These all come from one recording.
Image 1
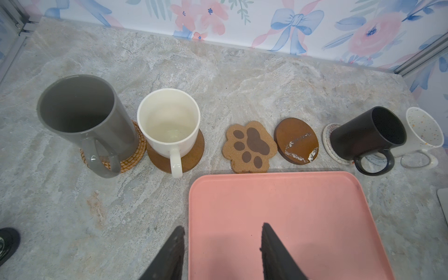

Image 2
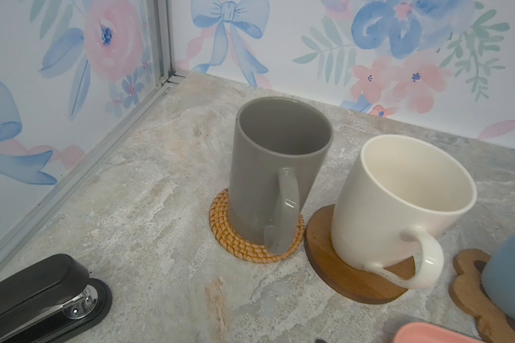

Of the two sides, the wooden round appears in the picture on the right.
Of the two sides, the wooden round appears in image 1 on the right.
